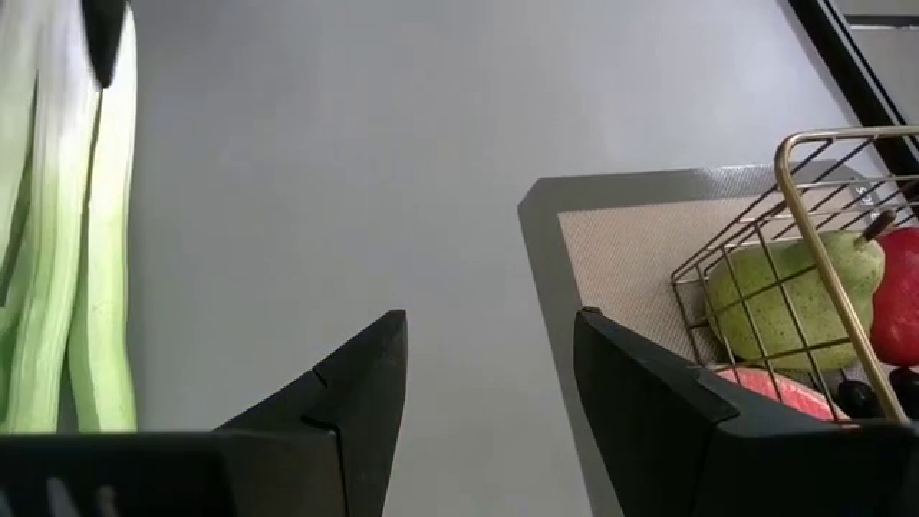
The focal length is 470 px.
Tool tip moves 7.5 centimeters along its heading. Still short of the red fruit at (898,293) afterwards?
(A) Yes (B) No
A
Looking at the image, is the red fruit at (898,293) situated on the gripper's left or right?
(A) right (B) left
A
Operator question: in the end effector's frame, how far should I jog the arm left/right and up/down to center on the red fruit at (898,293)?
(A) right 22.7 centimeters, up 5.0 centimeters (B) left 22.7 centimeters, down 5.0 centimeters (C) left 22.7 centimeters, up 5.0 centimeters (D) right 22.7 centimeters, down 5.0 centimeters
D
